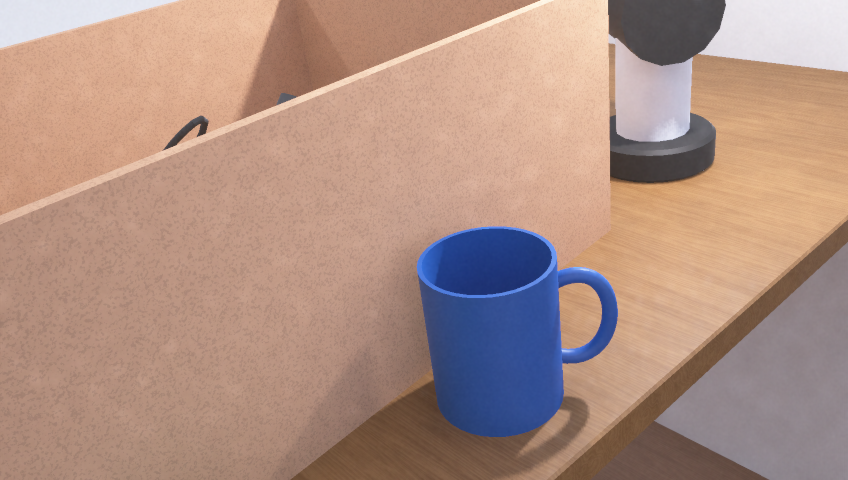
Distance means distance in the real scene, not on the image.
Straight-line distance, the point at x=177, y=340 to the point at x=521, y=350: 7.6 in.
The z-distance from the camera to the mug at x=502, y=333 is 17.3 in.
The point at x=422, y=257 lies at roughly 18.7 in from the camera.
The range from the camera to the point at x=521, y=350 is 17.6 in.
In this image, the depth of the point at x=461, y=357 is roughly 17.8 in.
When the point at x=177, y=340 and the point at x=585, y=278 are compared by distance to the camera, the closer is the point at x=177, y=340.
